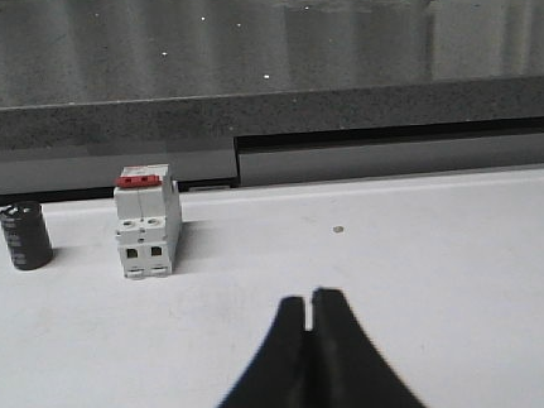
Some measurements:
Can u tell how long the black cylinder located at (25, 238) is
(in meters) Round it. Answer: The overall length of the black cylinder located at (25, 238) works out to 0.05 m.
